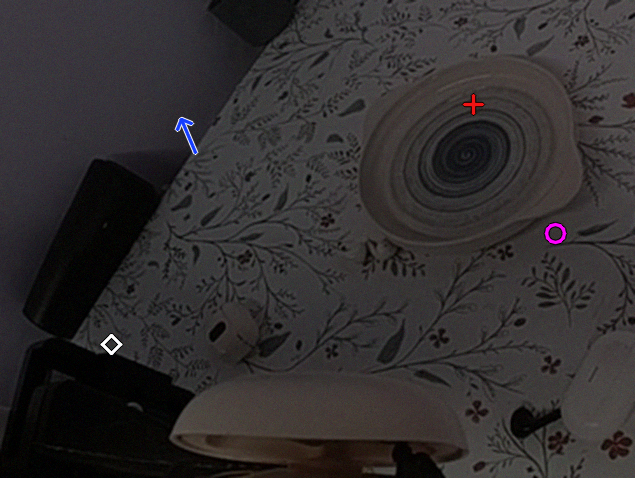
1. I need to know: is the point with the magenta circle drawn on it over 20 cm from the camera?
Yes.
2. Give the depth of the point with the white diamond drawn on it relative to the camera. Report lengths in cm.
60.8 cm.
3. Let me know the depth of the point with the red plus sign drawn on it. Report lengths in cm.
48.5 cm.
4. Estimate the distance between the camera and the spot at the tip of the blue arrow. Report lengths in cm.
78.8 cm.
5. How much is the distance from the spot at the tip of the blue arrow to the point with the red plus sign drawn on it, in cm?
44.2 cm.
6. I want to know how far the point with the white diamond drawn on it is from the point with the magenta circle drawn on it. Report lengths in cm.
45.5 cm.
